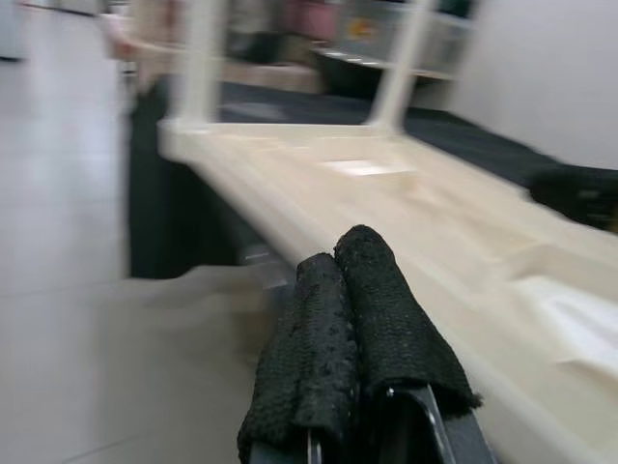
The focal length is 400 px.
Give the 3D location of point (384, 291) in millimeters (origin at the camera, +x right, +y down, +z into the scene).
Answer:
(13, 11, 70)

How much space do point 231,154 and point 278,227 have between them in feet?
0.43

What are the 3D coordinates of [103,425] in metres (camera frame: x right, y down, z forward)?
(-0.428, 0.401, 0.800)

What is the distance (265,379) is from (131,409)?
93.0 cm

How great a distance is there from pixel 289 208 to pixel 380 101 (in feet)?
1.47

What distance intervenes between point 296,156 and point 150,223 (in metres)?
0.45

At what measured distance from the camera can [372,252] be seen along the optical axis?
84 millimetres

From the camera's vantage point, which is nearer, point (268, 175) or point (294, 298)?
point (294, 298)

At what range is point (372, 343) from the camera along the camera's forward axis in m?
0.06

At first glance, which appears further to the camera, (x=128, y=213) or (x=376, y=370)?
(x=128, y=213)

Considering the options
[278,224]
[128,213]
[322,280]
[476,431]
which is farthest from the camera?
[128,213]

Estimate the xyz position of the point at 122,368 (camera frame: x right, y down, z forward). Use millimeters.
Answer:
(-433, 315, 889)

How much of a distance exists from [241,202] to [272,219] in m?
0.06

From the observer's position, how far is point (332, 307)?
69mm

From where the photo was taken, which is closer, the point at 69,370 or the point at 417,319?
the point at 417,319

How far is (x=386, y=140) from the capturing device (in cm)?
70.7

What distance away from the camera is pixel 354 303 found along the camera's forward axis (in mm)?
72

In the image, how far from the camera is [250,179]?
0.41 meters

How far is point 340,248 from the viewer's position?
3.64 inches

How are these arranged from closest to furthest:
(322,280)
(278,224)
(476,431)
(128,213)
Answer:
1. (476,431)
2. (322,280)
3. (278,224)
4. (128,213)

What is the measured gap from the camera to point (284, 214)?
0.36 meters

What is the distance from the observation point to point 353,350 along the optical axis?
0.203 feet

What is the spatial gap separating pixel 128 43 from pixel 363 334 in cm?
108.8
